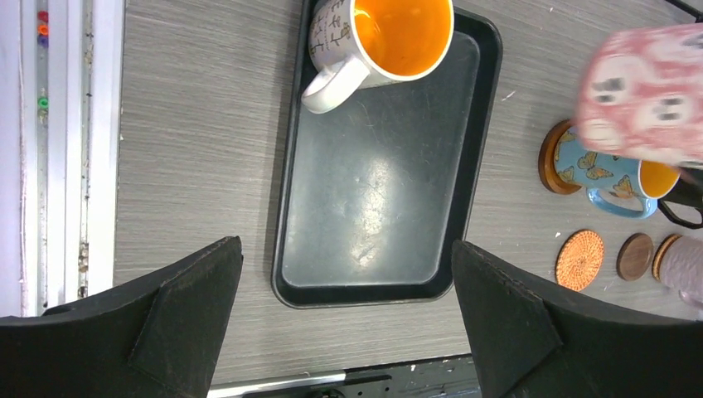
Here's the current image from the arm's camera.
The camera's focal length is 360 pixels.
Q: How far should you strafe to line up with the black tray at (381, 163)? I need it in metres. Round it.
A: right 0.04 m
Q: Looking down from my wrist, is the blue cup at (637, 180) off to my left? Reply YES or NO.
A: NO
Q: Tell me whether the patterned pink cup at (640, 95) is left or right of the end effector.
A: right
